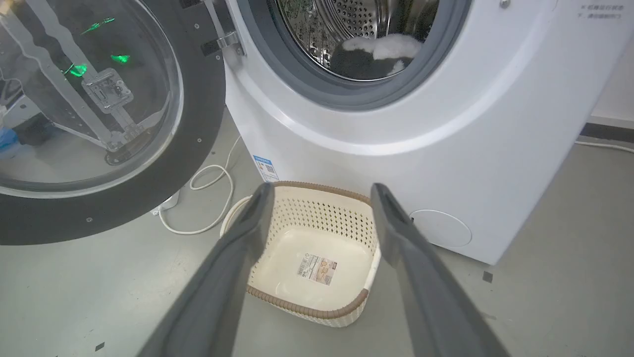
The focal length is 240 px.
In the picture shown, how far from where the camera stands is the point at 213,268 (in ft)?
0.22

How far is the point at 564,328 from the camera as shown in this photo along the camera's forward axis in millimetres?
381

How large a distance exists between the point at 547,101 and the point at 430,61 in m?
0.13

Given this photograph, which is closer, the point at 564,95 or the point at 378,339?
the point at 564,95

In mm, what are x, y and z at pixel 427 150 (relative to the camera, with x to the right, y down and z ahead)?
(166, -39, 360)

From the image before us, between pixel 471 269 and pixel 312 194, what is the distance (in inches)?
14.18

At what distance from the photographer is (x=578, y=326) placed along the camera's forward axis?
37.7cm

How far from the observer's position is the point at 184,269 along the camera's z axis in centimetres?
62.3

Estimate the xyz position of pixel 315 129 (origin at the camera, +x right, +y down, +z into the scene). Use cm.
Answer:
(0.1, -9.5, 48.9)

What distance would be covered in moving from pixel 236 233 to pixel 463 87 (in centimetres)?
32.2

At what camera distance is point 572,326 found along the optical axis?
1.246 ft

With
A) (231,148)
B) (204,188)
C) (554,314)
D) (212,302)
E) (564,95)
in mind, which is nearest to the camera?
(212,302)

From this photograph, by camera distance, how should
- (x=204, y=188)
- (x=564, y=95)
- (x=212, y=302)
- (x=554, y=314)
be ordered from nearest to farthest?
1. (x=212, y=302)
2. (x=564, y=95)
3. (x=554, y=314)
4. (x=204, y=188)

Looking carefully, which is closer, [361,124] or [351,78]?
[361,124]

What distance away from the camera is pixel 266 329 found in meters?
0.48

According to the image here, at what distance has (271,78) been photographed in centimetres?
46.2

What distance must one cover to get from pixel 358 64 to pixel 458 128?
0.847ft

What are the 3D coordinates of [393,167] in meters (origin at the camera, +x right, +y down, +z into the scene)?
(0.134, -0.017, 0.419)

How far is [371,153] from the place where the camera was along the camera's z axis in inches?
16.83

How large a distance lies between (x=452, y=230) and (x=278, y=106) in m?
0.41

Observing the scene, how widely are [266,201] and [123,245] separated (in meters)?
0.87

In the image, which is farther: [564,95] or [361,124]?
[361,124]

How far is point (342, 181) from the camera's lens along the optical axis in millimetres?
526
